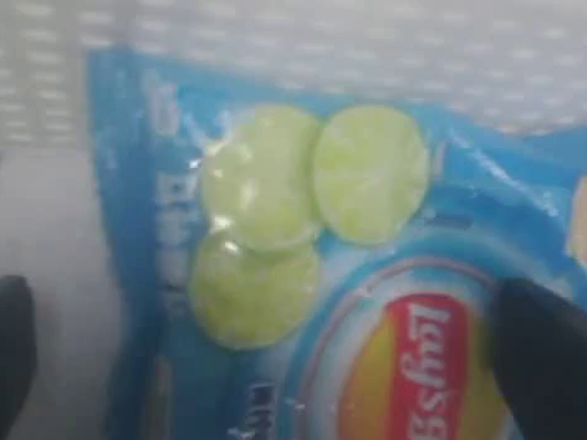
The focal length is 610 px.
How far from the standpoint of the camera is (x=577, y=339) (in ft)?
0.321

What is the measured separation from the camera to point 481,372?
0.400 feet

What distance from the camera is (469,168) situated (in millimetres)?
120

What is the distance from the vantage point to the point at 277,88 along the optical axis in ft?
0.366

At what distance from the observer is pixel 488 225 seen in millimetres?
123

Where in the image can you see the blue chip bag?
(376,272)

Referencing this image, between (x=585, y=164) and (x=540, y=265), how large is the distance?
0.075ft

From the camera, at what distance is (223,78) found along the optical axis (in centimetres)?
10.7

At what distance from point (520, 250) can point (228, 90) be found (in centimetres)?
6.6

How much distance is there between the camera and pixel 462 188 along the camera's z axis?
120 mm

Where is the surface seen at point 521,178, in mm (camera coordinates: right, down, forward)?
(45, -8, 122)

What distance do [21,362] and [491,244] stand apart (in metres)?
0.092

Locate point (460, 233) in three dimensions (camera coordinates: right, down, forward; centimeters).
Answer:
(3.3, 0.2, 12.3)

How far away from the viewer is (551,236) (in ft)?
0.409
